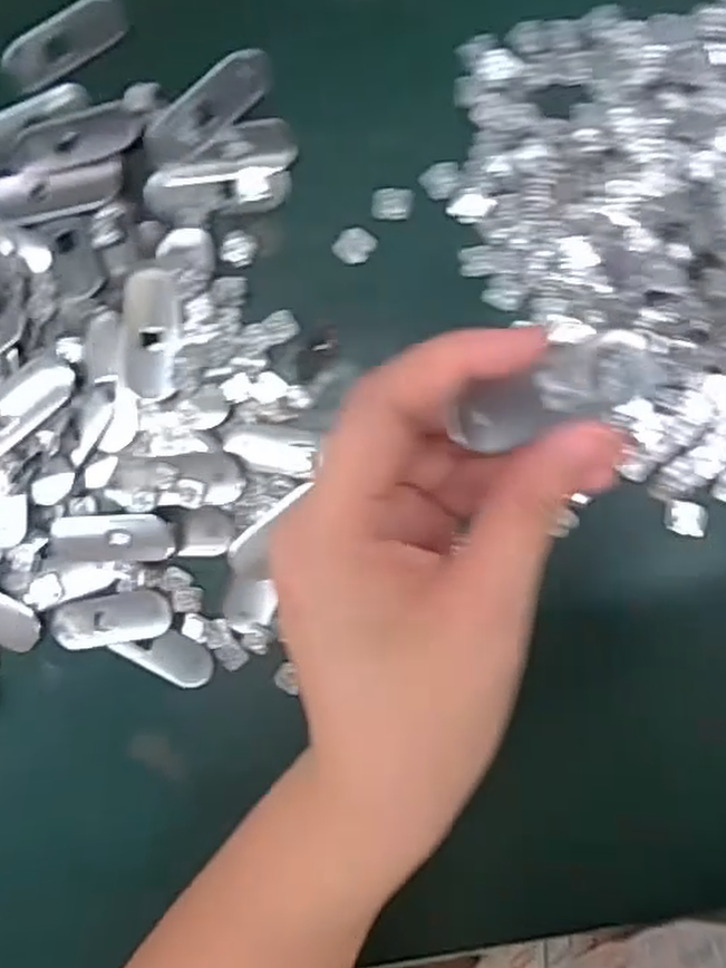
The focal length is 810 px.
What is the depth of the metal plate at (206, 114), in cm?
28.7
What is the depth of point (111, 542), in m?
0.303
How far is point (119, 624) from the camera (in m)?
0.310
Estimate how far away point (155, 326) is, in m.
0.292
